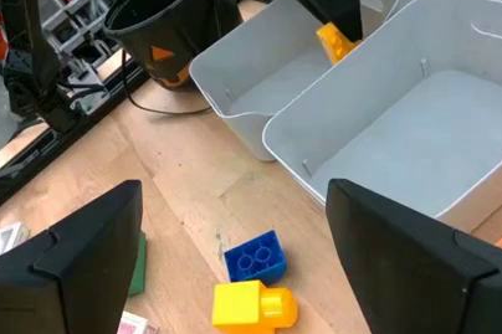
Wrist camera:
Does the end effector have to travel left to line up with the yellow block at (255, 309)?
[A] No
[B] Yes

A

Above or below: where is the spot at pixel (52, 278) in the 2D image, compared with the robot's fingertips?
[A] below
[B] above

A

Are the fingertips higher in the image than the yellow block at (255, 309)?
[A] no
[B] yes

B

